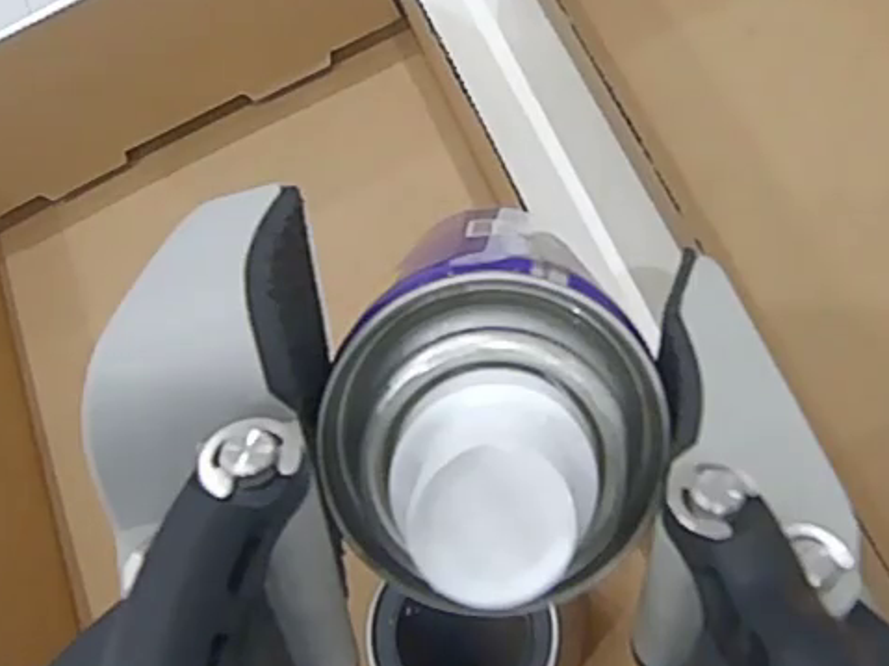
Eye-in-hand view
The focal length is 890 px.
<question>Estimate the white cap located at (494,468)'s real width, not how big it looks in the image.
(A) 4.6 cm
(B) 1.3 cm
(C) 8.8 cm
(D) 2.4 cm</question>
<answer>(D)</answer>
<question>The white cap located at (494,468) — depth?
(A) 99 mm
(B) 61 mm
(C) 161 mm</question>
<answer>(A)</answer>
